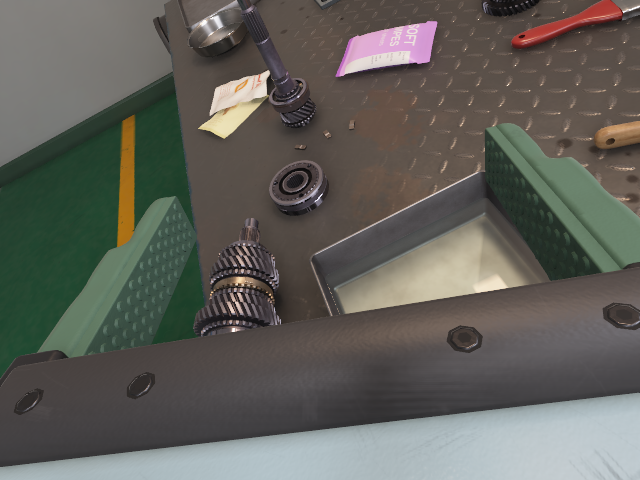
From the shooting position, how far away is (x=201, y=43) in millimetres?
971

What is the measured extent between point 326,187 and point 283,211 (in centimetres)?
6.6

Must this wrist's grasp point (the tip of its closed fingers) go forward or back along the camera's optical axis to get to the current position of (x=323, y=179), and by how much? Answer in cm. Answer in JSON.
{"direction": "forward", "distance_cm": 39.4}

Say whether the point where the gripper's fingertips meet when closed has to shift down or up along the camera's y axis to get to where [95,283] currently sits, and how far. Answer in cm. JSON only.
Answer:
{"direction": "down", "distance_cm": 3.2}

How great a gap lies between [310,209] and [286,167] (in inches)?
3.08

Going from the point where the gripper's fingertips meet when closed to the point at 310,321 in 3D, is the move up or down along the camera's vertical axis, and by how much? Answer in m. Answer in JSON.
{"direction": "down", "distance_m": 0.033}

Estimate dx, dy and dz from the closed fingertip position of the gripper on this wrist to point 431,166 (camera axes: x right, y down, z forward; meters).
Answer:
(0.138, -0.073, 0.370)

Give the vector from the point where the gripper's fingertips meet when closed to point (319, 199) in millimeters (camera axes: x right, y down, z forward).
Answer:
(-3, -34, 395)

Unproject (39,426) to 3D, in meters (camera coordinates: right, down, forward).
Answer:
(-0.044, 0.029, 0.064)

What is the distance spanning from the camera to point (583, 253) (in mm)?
84

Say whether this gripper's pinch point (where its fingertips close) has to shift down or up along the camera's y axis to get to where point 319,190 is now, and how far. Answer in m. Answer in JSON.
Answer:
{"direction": "up", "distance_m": 0.046}

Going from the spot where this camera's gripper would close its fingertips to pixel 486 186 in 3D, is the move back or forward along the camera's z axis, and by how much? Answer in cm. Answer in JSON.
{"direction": "forward", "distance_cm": 25.1}

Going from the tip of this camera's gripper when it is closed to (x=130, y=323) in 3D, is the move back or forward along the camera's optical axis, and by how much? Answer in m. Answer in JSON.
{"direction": "back", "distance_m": 0.037}

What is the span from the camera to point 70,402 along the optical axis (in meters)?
0.067

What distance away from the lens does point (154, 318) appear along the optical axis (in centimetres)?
12.5

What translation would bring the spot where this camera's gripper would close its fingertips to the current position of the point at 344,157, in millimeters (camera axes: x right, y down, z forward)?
(32, -98, 437)

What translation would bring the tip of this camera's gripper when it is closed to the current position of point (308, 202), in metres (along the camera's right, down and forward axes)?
(-0.018, -0.030, 0.392)

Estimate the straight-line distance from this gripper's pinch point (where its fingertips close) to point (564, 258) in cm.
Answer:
8.2

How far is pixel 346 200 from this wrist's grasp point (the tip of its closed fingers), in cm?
39.1
